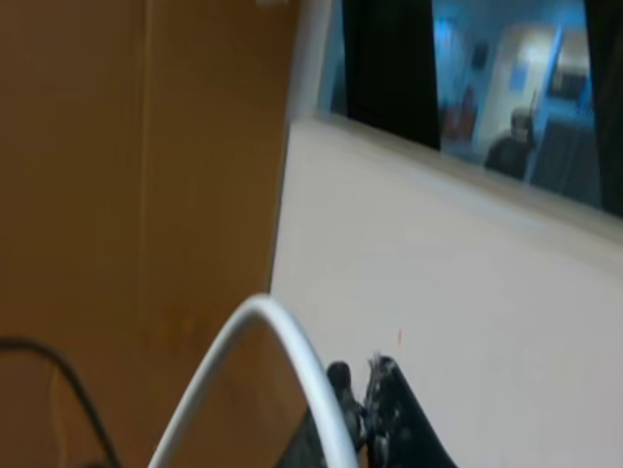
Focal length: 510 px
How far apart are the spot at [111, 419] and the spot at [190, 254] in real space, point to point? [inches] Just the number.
10.4

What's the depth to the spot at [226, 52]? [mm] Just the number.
735

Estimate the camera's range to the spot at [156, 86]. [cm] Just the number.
71.1

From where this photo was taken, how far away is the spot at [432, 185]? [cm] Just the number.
54.4

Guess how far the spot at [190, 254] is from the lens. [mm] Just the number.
818

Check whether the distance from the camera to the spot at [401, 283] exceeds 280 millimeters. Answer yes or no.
Yes

